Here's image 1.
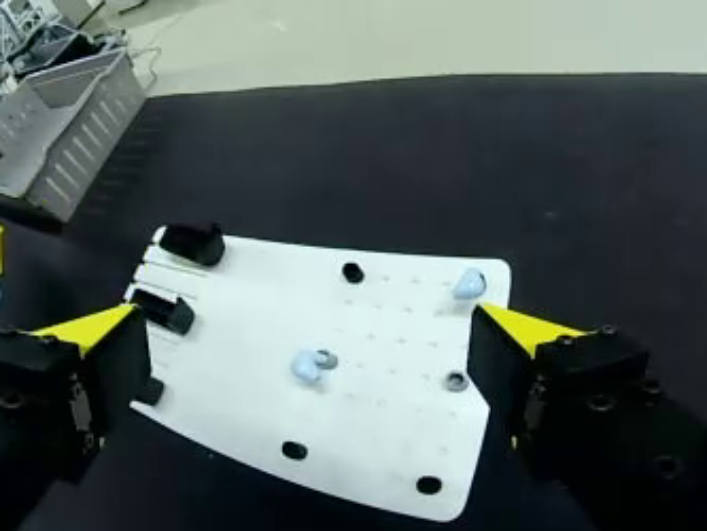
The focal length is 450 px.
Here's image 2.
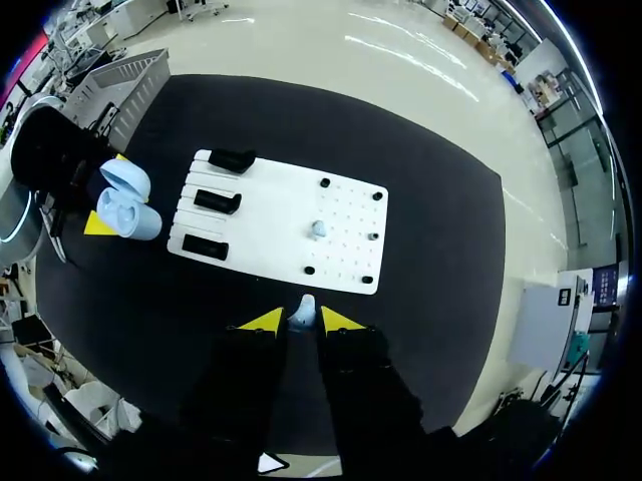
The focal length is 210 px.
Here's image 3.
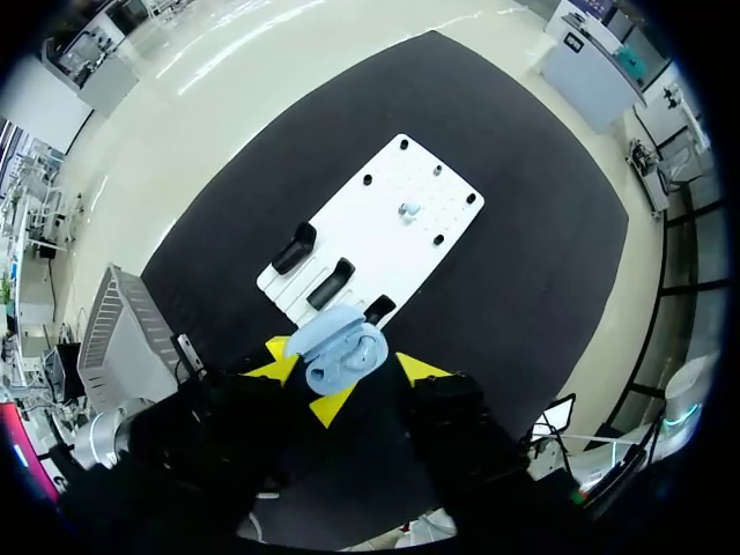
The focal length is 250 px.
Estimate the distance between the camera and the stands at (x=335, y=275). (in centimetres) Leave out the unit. 27.9
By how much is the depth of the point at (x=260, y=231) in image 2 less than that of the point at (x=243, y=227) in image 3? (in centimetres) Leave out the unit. 4.7
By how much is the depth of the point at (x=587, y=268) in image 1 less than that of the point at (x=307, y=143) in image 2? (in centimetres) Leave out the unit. 5.0
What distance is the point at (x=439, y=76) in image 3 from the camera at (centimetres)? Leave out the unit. 34.2
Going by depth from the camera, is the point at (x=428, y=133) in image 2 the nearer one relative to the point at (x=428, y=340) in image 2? No
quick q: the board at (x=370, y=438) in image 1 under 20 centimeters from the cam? No
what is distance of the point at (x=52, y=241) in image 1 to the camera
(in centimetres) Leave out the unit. 44.7
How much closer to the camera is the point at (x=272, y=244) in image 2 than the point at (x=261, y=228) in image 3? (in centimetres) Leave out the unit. 4.6
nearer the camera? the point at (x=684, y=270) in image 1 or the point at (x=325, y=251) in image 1 point at (x=684, y=270) in image 1
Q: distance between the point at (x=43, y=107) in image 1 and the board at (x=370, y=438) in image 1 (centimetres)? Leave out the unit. 78.8
